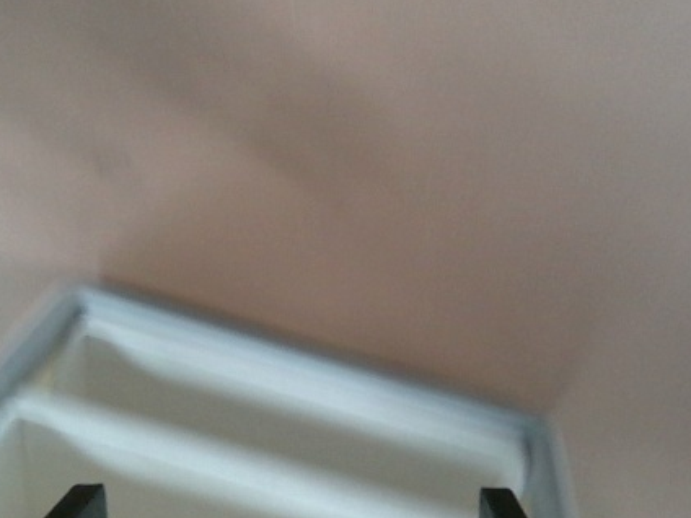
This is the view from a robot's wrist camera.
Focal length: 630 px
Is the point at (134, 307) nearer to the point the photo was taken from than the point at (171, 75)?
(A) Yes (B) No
(B) No
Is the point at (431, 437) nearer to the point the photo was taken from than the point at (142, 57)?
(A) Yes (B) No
(B) No
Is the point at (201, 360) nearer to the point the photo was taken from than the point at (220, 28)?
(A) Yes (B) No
(B) No
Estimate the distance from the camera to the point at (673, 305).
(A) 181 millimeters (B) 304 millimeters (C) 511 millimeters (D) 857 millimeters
(B) 304 millimeters
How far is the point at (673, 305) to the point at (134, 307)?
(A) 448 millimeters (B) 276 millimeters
(B) 276 millimeters
